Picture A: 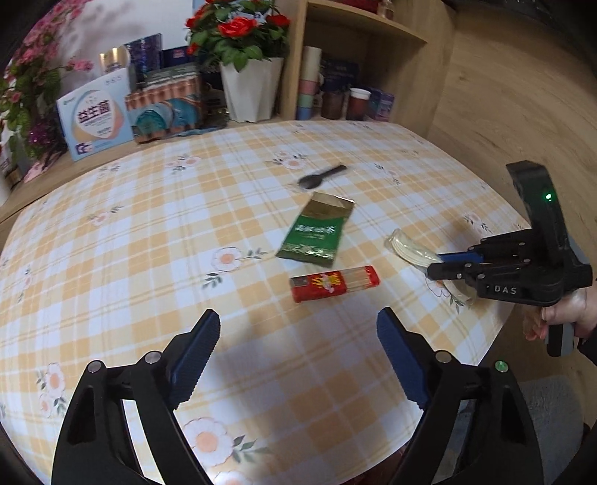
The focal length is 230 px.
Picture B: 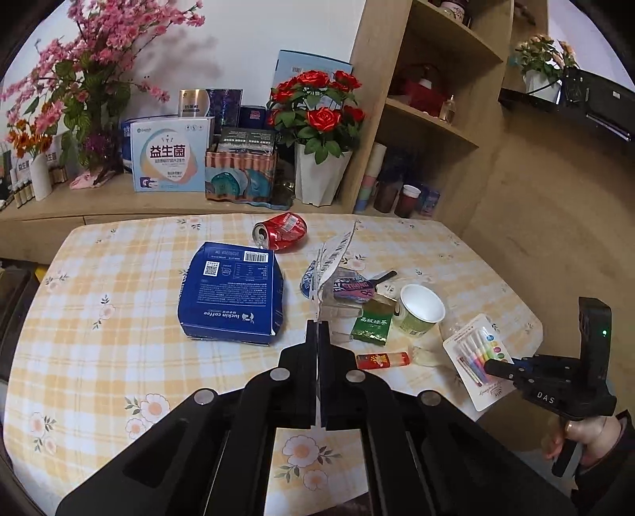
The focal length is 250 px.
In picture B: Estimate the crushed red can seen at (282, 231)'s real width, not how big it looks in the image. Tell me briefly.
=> About 110 mm across.
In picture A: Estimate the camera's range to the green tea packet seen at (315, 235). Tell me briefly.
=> 229 mm from the camera.
